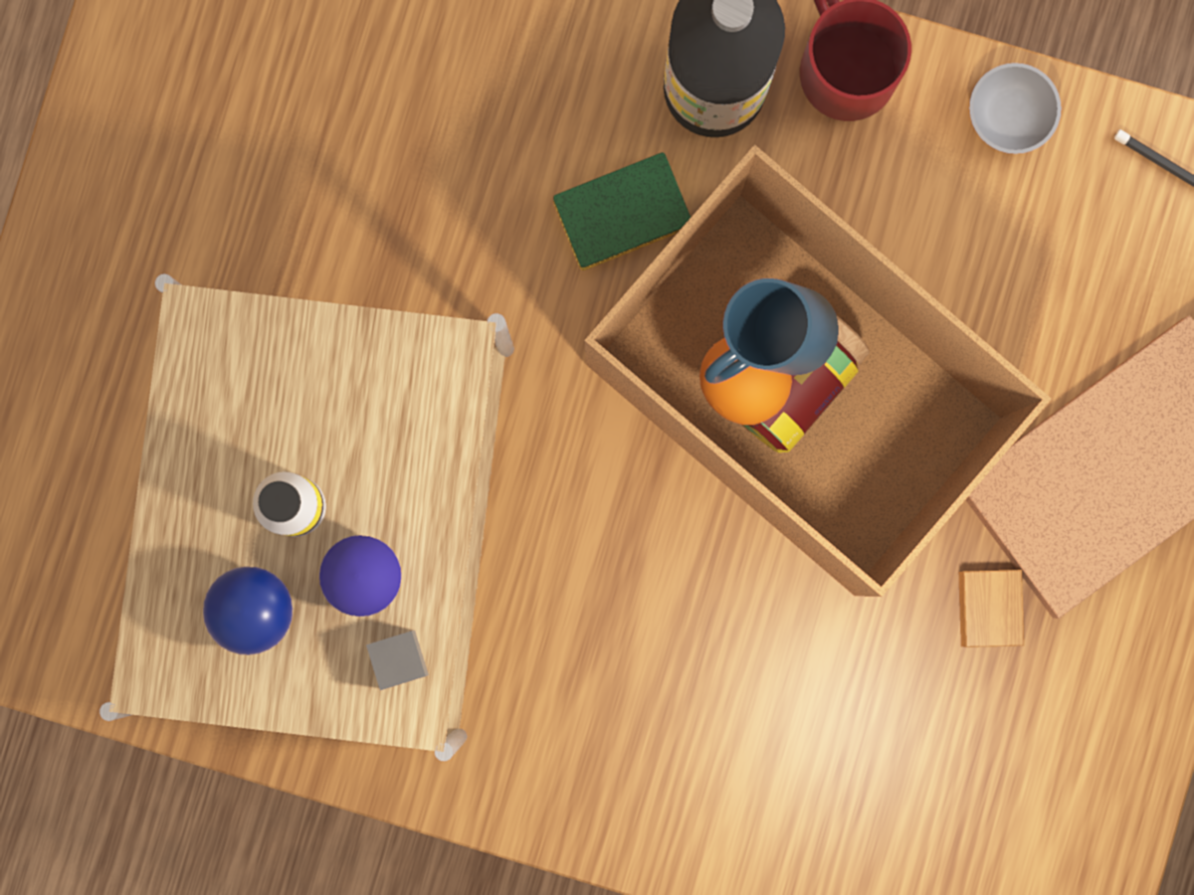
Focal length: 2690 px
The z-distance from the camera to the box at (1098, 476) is 7.4 feet.
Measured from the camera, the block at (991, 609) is 7.3 feet away.
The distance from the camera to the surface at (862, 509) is 7.4 feet.
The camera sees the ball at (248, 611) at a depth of 6.5 feet.
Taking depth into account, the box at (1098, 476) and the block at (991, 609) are 0.5 feet apart.
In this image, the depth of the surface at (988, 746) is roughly 7.4 feet.
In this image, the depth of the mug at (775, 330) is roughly 7.0 feet.
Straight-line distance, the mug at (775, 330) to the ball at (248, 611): 1.6 feet.
